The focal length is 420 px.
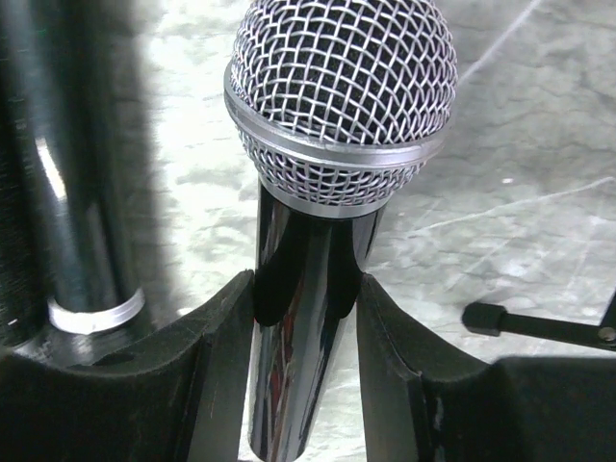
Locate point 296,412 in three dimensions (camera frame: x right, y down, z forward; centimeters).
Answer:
(-0.4, 6.7, 15.4)

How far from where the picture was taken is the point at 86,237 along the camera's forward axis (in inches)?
6.51

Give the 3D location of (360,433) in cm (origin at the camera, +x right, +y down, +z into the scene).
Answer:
(3.6, 13.8, 28.3)

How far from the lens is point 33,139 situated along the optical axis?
14.5 cm

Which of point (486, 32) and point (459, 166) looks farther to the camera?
point (459, 166)

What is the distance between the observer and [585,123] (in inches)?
6.58

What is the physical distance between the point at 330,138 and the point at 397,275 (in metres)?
0.13

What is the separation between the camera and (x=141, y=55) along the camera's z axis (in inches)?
6.18

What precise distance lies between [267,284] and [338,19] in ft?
0.25

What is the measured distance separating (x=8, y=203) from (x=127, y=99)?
6.0 cm

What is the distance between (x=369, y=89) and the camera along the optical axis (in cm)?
8.8

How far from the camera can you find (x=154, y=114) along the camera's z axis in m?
0.17

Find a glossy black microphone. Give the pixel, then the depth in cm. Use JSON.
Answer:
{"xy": [340, 96], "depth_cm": 8.8}

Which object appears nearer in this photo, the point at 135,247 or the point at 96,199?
the point at 96,199

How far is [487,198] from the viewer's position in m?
0.19

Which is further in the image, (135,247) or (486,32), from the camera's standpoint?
(135,247)

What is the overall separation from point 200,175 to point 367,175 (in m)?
0.10

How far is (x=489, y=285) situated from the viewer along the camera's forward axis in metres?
0.21
